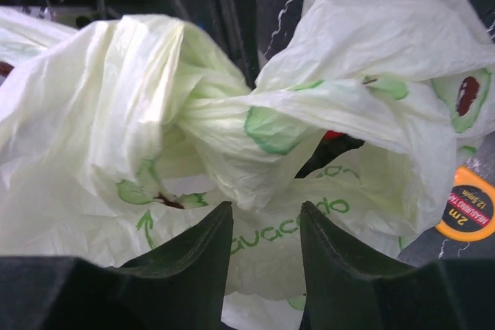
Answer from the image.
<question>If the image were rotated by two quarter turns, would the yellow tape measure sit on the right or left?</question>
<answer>Left</answer>
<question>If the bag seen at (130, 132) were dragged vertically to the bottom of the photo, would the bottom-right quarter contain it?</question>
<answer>No</answer>
